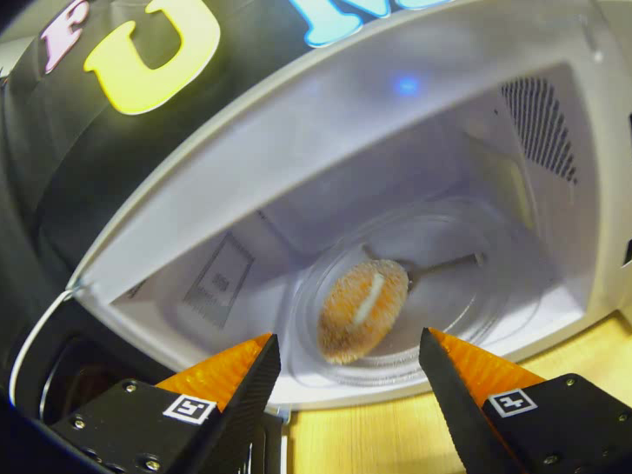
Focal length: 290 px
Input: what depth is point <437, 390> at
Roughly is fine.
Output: Roughly 100 mm from the viewpoint.
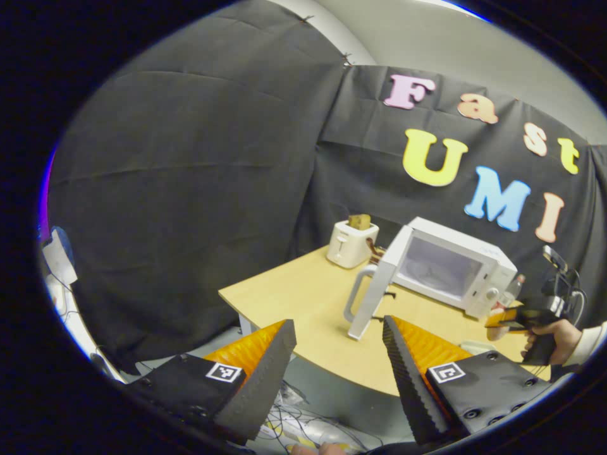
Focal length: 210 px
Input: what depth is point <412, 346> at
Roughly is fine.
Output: Roughly 83 mm from the viewpoint.
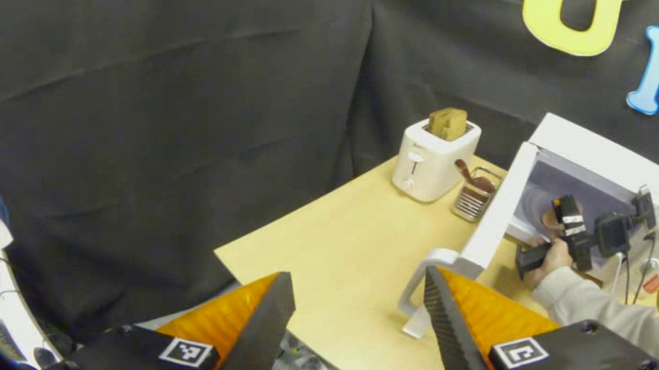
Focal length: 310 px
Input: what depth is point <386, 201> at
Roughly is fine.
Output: Roughly 733 mm from the viewpoint.
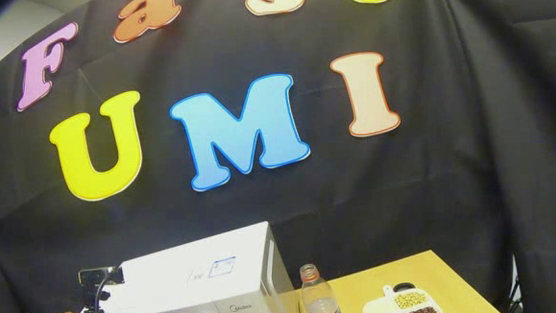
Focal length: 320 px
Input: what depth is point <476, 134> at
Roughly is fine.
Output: Roughly 761 mm from the viewpoint.
